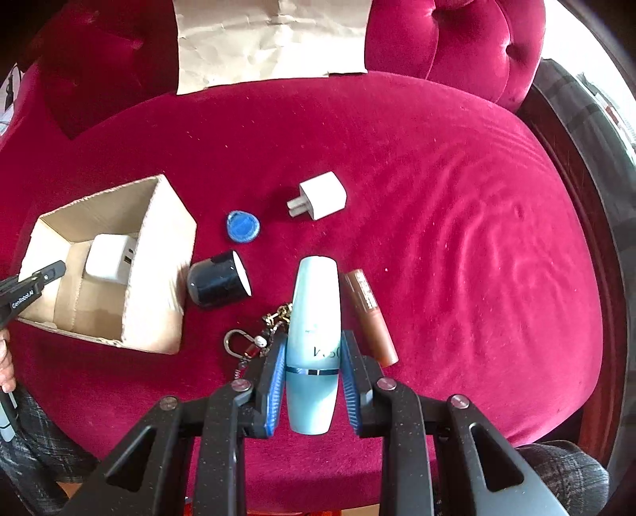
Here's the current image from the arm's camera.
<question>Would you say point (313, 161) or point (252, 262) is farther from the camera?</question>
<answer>point (313, 161)</answer>
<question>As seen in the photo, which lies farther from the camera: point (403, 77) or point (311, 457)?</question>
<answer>point (403, 77)</answer>
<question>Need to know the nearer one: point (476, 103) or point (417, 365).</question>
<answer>point (417, 365)</answer>
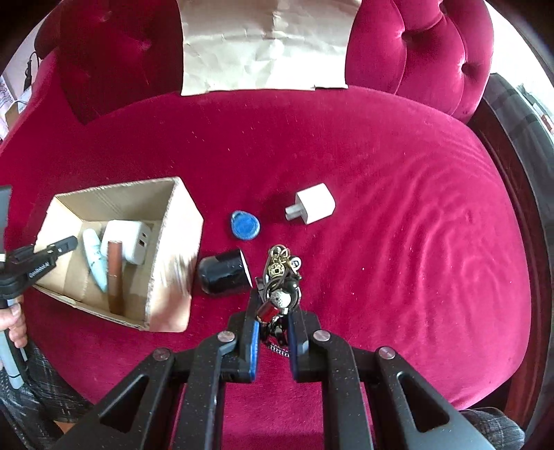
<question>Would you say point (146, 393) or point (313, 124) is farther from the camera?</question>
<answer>point (313, 124)</answer>
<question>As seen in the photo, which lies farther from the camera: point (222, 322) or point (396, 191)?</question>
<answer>point (396, 191)</answer>
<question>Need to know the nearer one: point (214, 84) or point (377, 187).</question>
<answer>point (377, 187)</answer>
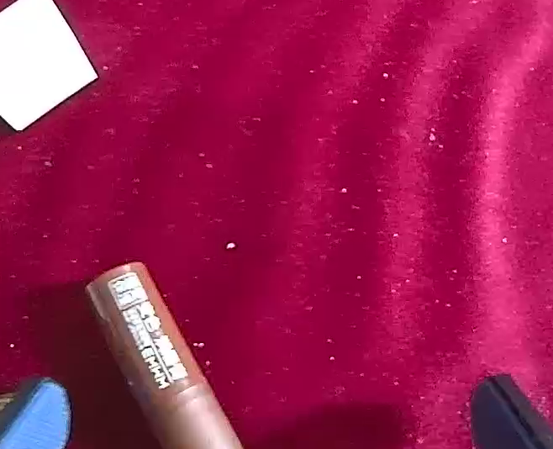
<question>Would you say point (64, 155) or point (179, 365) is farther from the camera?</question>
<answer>point (64, 155)</answer>
